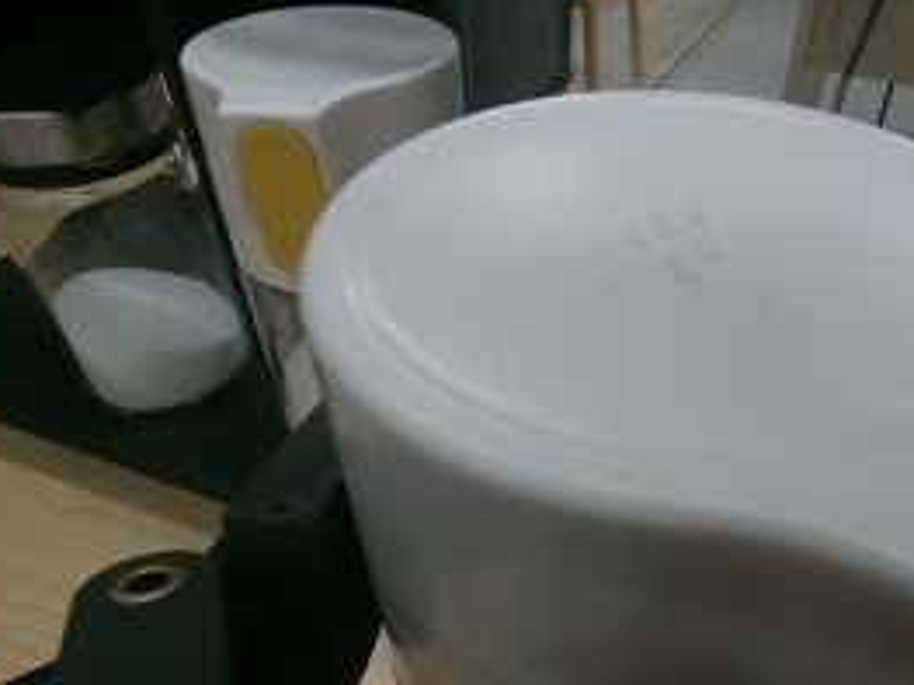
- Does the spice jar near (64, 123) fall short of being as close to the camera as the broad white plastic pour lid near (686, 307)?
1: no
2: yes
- 2
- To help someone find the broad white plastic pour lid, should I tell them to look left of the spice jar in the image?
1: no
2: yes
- 1
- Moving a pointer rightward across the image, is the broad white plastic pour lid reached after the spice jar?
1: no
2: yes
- 2
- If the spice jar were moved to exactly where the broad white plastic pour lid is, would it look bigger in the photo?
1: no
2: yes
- 2
